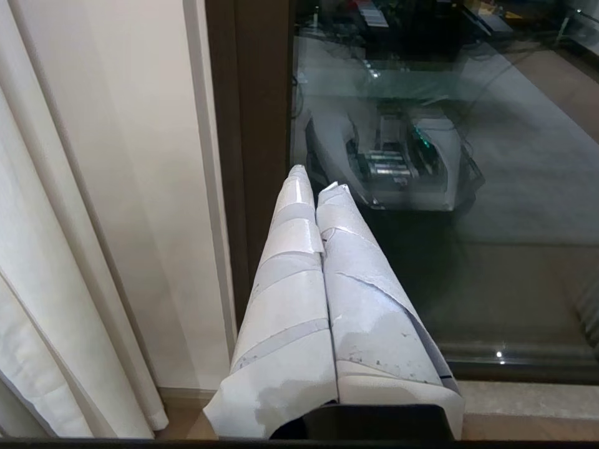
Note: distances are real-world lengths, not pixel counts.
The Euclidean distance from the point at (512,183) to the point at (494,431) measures 61.1 centimeters.
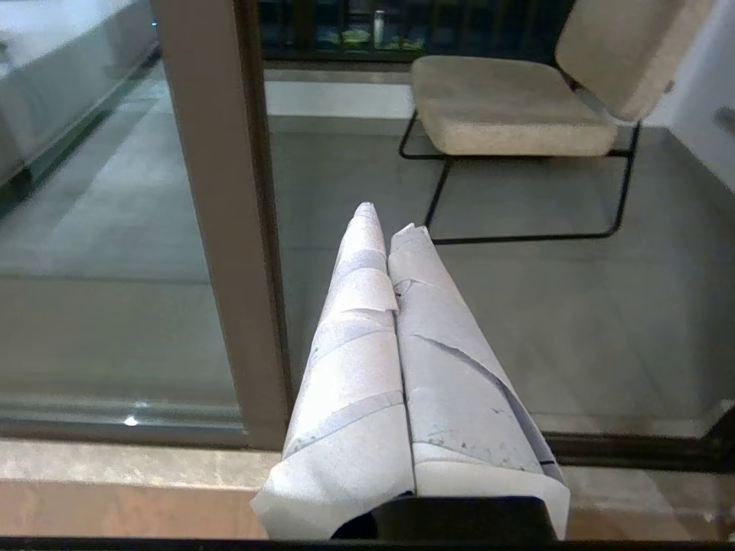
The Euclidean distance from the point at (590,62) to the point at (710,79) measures 68.3 centimeters.
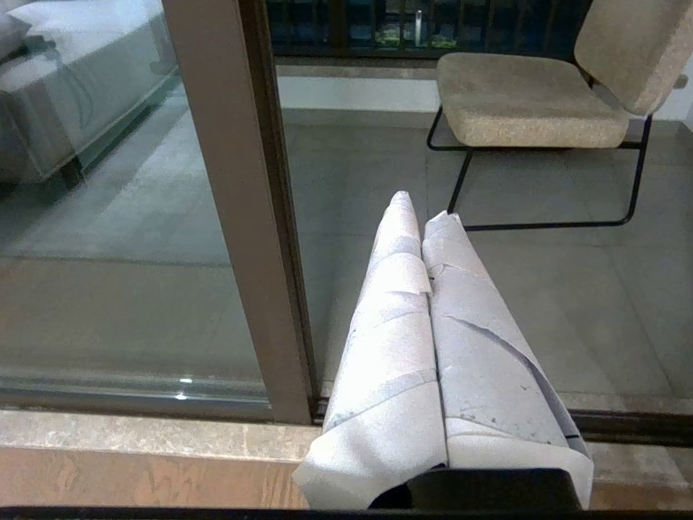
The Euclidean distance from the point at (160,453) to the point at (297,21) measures 184.5 centimeters.
